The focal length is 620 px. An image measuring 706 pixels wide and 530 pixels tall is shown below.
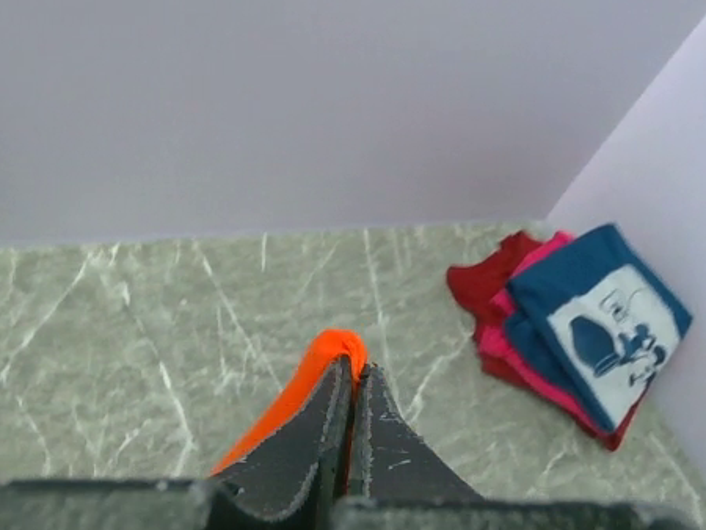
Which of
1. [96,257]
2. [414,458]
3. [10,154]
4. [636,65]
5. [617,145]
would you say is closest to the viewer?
[414,458]

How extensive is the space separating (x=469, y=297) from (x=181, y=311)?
0.374 meters

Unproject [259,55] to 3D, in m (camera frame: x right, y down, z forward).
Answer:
(-0.090, -0.203, 0.616)

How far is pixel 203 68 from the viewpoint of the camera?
0.605m

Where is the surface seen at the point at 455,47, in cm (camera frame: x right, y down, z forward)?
(11.6, -24.2, 69.7)

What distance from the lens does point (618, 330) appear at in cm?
74.7

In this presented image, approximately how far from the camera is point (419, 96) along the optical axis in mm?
732

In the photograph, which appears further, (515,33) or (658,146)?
(658,146)

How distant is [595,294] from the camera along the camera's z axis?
761 mm

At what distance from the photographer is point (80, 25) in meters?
0.534

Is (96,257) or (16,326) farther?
(96,257)

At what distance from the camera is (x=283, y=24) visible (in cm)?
60.0

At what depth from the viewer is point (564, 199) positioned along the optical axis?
1010 millimetres

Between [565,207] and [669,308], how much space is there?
10.71 inches

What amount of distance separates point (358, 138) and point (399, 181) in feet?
0.355

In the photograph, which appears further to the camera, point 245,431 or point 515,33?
point 515,33

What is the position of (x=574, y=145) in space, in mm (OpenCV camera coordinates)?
(333, -179, 916)

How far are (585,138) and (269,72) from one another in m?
0.517

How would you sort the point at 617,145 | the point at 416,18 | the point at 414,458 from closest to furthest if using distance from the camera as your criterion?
the point at 414,458, the point at 416,18, the point at 617,145

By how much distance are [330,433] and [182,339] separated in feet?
1.958

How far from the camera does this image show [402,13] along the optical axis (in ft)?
2.093

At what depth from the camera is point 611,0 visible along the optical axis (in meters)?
0.726

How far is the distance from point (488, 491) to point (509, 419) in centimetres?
10.6
